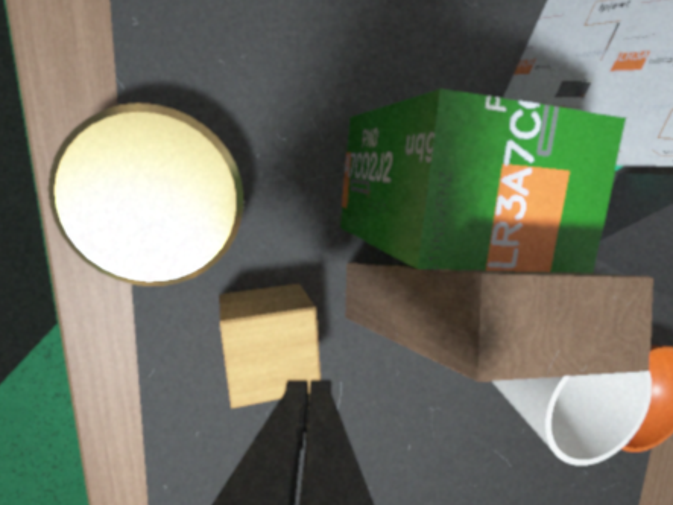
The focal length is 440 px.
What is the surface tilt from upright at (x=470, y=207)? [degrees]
about 90°
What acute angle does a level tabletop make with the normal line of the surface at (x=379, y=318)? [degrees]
about 0°
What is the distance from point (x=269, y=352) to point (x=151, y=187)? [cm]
about 9.7 cm
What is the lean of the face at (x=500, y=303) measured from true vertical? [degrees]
about 79°
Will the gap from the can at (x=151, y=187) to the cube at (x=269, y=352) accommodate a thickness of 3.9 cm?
nope
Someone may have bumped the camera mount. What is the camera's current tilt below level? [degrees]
about 71°
